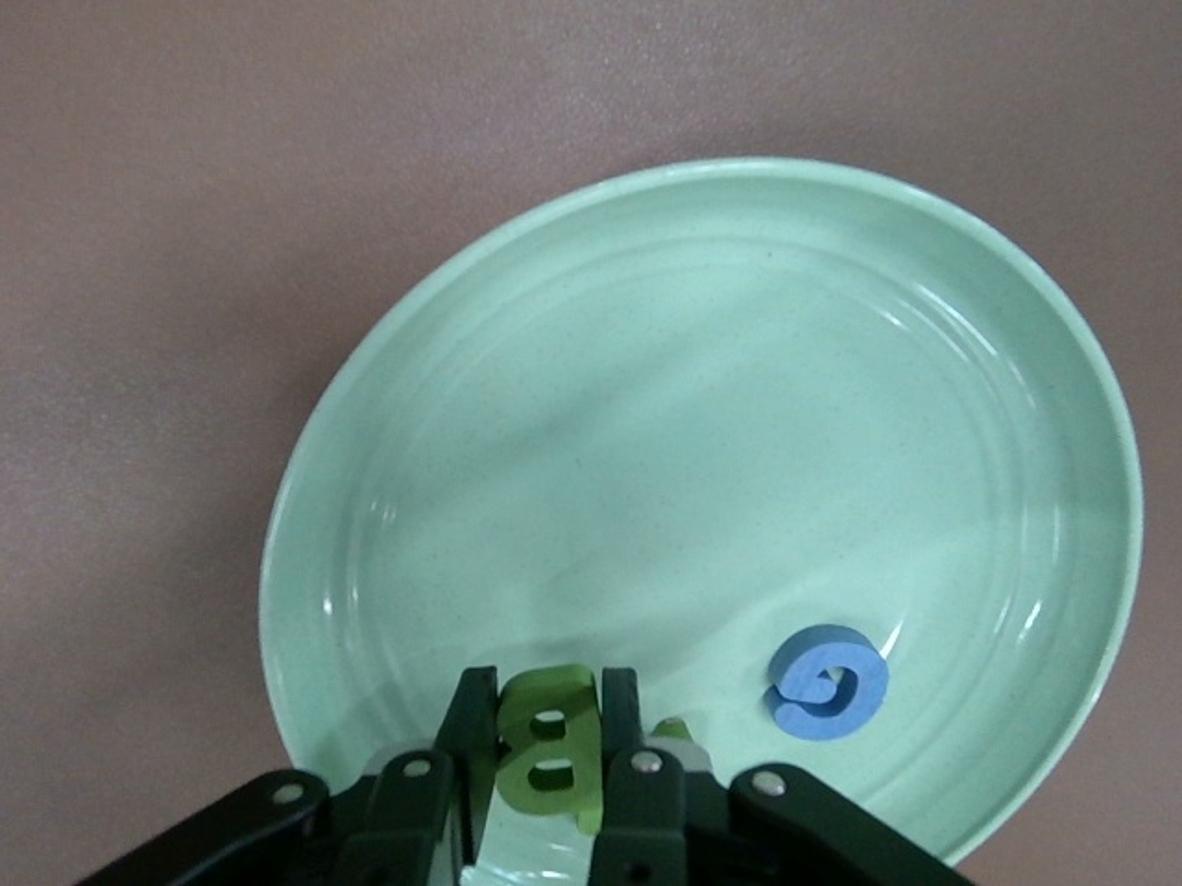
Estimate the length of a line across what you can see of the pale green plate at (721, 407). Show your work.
Real size ~ 18.4 cm
Opposite edges: (300, 442), (1140, 541)
Size in pixels = sqrt((1140 - 300)**2 + (541 - 442)**2) = 846 px
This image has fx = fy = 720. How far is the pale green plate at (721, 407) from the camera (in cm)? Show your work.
Depth = focal length * real size / size in pixels = 720 * 18.4 / 846 = 15.7 cm
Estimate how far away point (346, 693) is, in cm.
16.2
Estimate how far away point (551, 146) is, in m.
0.149
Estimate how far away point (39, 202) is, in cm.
14.2
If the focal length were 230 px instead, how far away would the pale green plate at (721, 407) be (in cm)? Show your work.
Depth = focal length * real size / size in pixels = 230 * 18.4 / 846 = 5.0 cm
